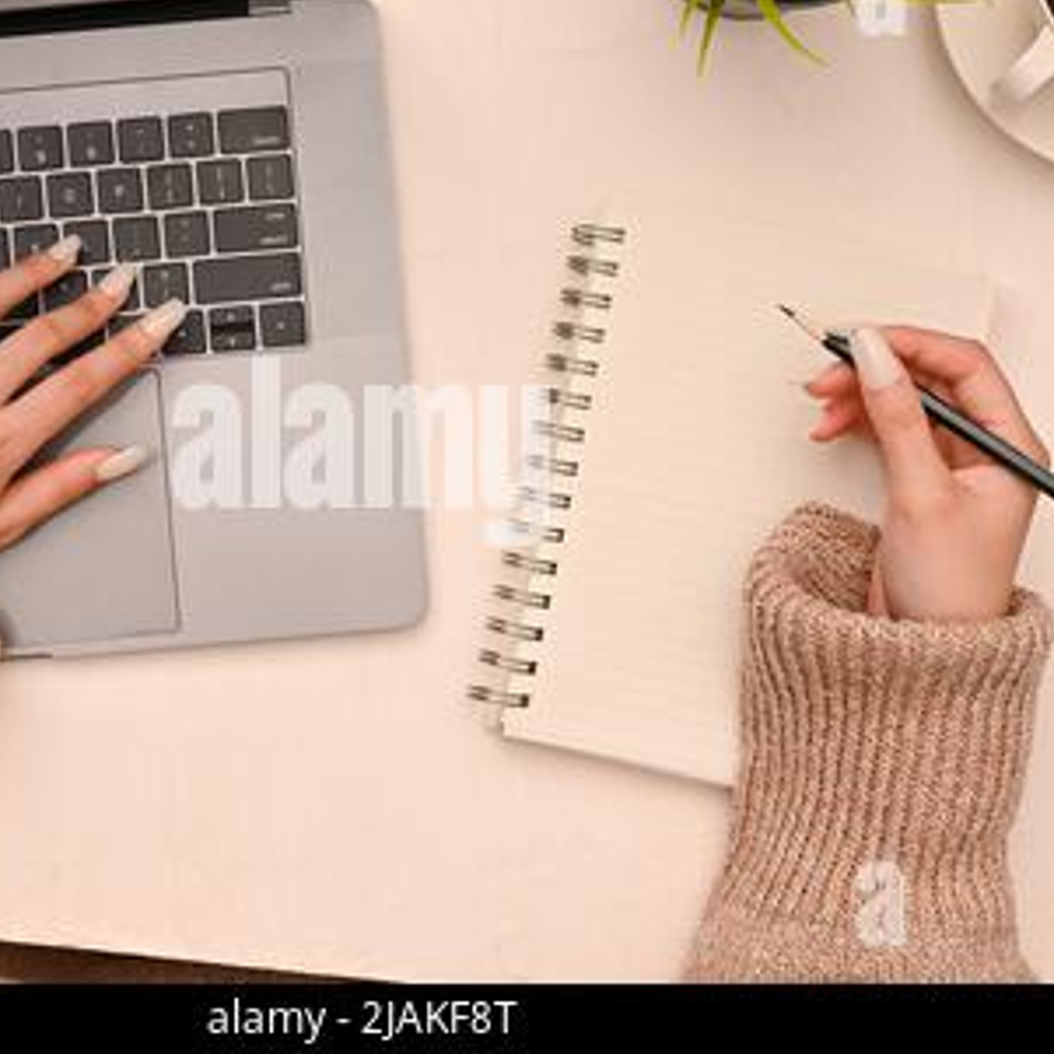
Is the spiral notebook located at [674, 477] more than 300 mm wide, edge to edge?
No.
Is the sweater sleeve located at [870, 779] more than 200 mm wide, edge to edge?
No.
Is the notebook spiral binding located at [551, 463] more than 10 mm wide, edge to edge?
Yes.
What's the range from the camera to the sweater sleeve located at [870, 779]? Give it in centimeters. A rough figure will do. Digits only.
88
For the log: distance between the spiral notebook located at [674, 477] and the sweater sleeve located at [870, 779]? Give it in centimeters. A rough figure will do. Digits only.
13
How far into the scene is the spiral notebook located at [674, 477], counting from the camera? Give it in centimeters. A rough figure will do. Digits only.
88
